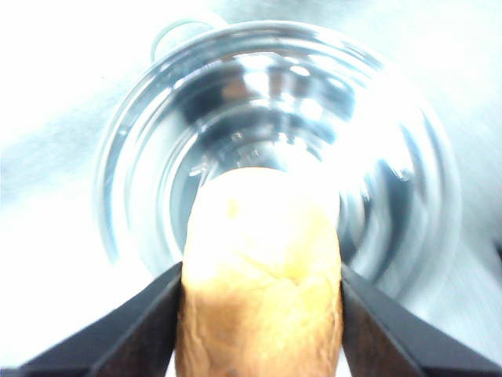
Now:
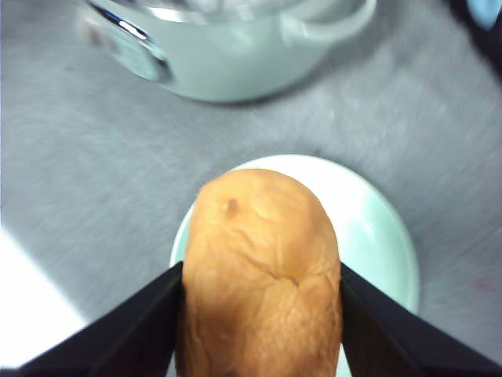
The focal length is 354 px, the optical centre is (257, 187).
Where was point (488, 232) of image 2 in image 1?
out of view
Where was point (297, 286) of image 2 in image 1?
moved
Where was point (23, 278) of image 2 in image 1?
out of view
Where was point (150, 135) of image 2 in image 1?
hidden
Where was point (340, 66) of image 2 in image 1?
hidden
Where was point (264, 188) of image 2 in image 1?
moved
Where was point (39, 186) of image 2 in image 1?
hidden
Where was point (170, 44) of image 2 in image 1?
hidden
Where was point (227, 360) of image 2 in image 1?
moved
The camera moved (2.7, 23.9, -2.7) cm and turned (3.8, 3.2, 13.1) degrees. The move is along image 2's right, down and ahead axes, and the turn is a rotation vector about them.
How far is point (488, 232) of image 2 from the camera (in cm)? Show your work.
In image 1: out of view, so can't triangulate
Depth ≈ 31.8 cm
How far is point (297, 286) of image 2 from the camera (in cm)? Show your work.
In image 1: it moved, so can't triangulate
Depth ≈ 9.2 cm
